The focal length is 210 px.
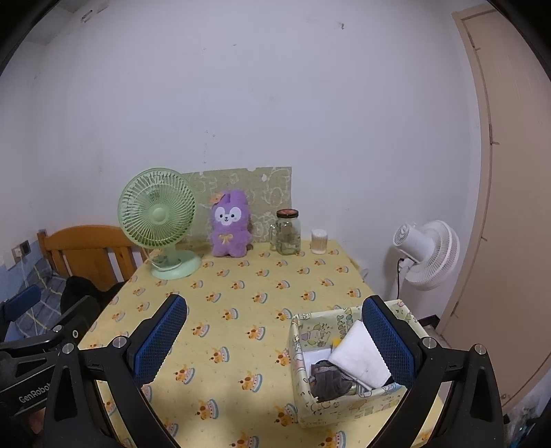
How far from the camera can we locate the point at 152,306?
44.9cm

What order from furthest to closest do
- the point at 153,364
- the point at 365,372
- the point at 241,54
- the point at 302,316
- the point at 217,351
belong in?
the point at 241,54 → the point at 217,351 → the point at 302,316 → the point at 365,372 → the point at 153,364

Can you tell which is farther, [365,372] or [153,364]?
[365,372]

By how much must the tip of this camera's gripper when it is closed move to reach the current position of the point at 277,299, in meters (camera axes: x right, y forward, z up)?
(0.008, 0.361, -0.113)

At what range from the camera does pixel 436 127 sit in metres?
0.653

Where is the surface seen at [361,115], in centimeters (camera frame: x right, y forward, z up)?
(32.6, 64.9, 45.0)

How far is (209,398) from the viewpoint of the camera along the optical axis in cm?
24.7

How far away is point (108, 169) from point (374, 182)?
108.5cm

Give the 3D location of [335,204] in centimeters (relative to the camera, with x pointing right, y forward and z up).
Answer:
(23.3, 77.1, 11.9)

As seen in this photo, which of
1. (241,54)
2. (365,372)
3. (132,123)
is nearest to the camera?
(365,372)

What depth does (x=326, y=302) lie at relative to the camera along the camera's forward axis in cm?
46.9

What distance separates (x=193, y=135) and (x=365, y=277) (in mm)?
919

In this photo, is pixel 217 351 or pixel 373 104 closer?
pixel 217 351

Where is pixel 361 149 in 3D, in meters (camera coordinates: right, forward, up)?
(0.326, 0.697, 0.326)

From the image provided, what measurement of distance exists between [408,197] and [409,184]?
5.8 centimetres

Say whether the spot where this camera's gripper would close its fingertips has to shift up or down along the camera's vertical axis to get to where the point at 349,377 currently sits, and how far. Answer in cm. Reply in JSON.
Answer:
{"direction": "down", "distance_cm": 15.4}

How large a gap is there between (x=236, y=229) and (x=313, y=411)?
0.582m

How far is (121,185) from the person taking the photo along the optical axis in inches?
26.83

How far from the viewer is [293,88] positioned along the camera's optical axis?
23.94 inches

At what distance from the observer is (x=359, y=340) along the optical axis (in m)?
0.240

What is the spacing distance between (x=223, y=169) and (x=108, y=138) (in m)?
0.535

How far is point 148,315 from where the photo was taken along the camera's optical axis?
41.9 centimetres

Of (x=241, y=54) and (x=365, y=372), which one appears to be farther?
(x=241, y=54)

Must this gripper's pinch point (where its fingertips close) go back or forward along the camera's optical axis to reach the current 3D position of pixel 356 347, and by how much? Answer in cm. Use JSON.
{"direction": "forward", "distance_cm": 10.6}

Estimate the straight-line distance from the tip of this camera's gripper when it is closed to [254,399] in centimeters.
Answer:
24.5

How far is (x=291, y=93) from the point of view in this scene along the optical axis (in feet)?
2.022

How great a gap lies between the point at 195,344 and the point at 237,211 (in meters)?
0.444
